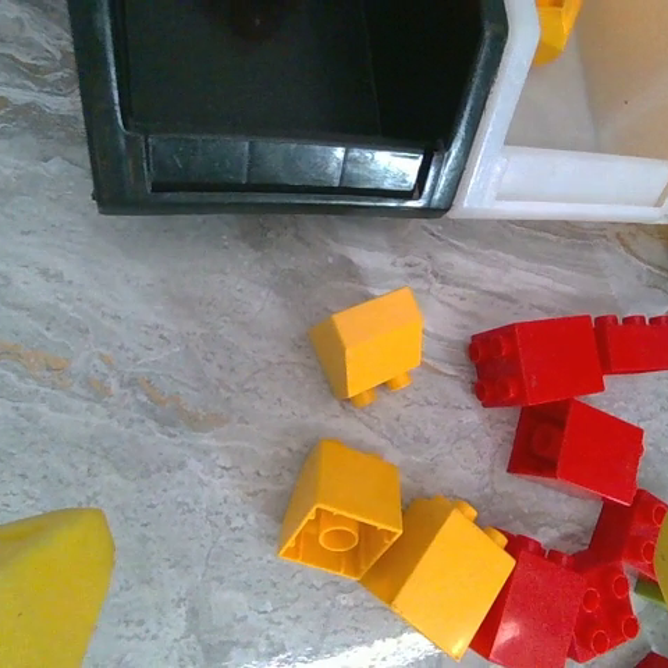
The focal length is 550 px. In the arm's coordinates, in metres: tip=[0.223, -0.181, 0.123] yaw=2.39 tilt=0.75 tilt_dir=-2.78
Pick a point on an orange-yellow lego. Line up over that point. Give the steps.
Orange-yellow lego: pixel (366, 347)
Where the gripper would land: (263, 495)
Gap right in the image ≈ 0.026 m
Gap up in the image ≈ 0.050 m
Image right, in the arm's axes = (cos(yaw), sin(yaw)) = (cos(2.39), sin(2.39)) = (-0.731, 0.683)
Image up, in the arm's axes = (-sin(yaw), cos(yaw)) = (-0.683, -0.731)
Move = gap right * image right + gap up * image up = 0.026 * (-0.731, 0.683) + 0.050 * (-0.683, -0.731) = (-0.053, -0.019) m
Target = tip + move = (0.223, -0.181) + (-0.053, -0.019) = (0.170, -0.200) m
Distance to move = sqrt((-0.053)^2 + (-0.019)^2) = 0.056 m
Lined up to begin with (within 0.02 m)? 0.056 >= 0.02, so no
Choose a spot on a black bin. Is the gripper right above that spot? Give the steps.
Black bin: pixel (227, 105)
Where the gripper would land: (263, 495)
Gap right in the image ≈ -0.022 m
Gap up in the image ≈ 0.145 m
Image right, in the arm's axes = (cos(yaw), sin(yaw)) = (cos(2.39), sin(2.39)) = (-0.731, 0.683)
Image up, in the arm's axes = (-sin(yaw), cos(yaw)) = (-0.683, -0.731)
Move = gap right * image right + gap up * image up = -0.022 * (-0.731, 0.683) + 0.145 * (-0.683, -0.731) = (-0.083, -0.121) m
Target = tip + move = (0.223, -0.181) + (-0.083, -0.121) = (0.140, -0.302) m
Distance to move = sqrt((-0.083)^2 + (-0.121)^2) = 0.147 m
Lined up (within 0.02 m)? 0.147 >= 0.02, so no
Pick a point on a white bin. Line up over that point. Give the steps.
White bin: pixel (614, 132)
Where the gripper would land: (263, 495)
Gap right in the image ≈ 0.161 m
Gap up in the image ≈ 0.170 m
Image right, in the arm's axes = (cos(yaw), sin(yaw)) = (cos(2.39), sin(2.39)) = (-0.731, 0.683)
Image up, in the arm's axes = (-sin(yaw), cos(yaw)) = (-0.683, -0.731)
Move = gap right * image right + gap up * image up = 0.161 * (-0.731, 0.683) + 0.170 * (-0.683, -0.731) = (-0.234, -0.014) m
Target = tip + move = (0.223, -0.181) + (-0.234, -0.014) = (-0.011, -0.195) m
Distance to move = sqrt((-0.234)^2 + (-0.014)^2) = 0.234 m
Lined up to begin with (within 0.02 m)? 0.234 >= 0.02, so no
